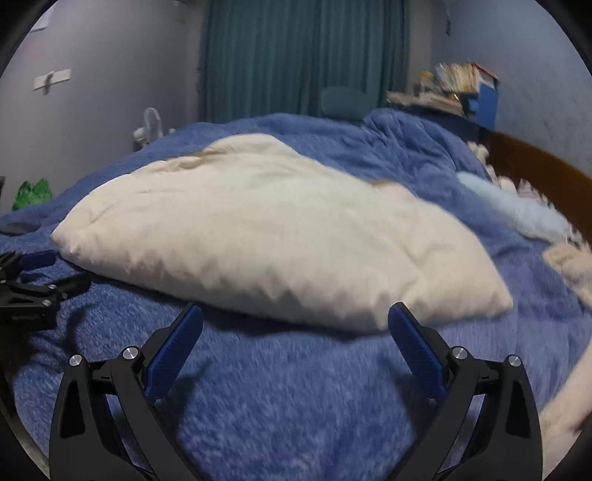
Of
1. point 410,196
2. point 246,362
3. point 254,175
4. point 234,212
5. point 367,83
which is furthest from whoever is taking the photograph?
point 367,83

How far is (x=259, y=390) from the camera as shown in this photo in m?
0.10

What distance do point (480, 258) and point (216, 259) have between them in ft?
0.75

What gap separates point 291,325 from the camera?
0.18 metres

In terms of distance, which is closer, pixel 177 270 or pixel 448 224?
pixel 177 270

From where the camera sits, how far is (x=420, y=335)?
0.08 metres

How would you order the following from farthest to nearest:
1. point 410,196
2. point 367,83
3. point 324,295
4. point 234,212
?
point 367,83, point 410,196, point 234,212, point 324,295

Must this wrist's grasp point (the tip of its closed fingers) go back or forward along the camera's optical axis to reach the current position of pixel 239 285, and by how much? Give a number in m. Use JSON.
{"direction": "forward", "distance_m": 0.034}

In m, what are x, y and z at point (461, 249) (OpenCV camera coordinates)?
(0.151, 0.006, 0.170)

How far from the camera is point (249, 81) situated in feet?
6.41

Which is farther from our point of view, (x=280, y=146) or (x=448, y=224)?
(x=280, y=146)

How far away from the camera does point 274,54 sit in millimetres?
1754

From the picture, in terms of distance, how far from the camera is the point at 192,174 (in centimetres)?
29.5

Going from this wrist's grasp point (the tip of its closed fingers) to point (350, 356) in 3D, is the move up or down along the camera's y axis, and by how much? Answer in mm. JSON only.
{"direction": "down", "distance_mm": 31}

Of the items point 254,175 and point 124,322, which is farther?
point 254,175

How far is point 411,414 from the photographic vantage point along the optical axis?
0.08 meters

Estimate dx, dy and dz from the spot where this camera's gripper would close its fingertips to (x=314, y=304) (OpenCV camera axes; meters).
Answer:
(0.012, 0.007, 0.028)

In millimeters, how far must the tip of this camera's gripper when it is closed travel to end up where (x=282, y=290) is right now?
32

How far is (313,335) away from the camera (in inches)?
6.44

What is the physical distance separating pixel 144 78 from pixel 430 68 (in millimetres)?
2802

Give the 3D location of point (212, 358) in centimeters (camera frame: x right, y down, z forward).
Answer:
(-5.7, 7.8, 13.3)

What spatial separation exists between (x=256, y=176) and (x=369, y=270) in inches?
6.95

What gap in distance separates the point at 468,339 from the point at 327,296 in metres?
0.11

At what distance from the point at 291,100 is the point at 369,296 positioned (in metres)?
2.43

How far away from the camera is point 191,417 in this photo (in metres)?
0.08

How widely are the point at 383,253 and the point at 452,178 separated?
57.1 centimetres

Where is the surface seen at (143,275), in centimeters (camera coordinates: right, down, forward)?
(-14.1, 3.0, 17.5)
